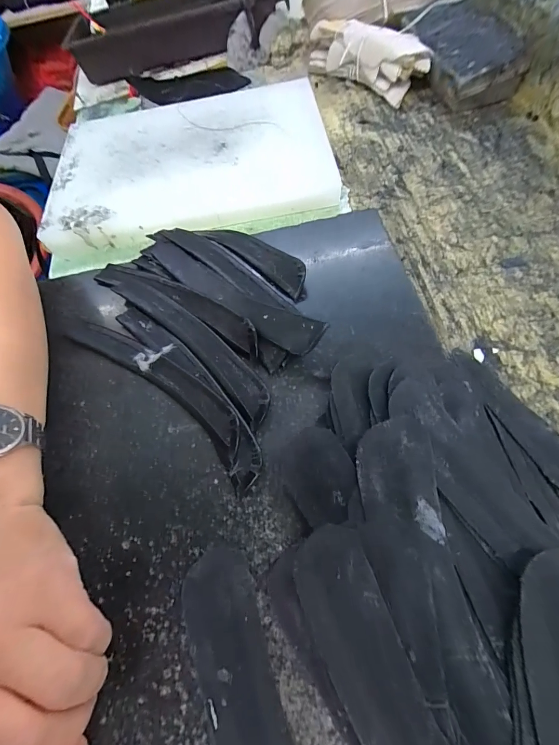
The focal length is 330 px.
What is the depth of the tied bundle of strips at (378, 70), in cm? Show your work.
Edges: (315, 25), (427, 74)
Physical span ≈ 15.0 cm
Span in pixels = sqrt((427 - 315)^2 + (74 - 25)^2) = 122 px
Depth = focal length * physical span / span in pixels = 330 * 15.0 / 122 = 40.6 cm
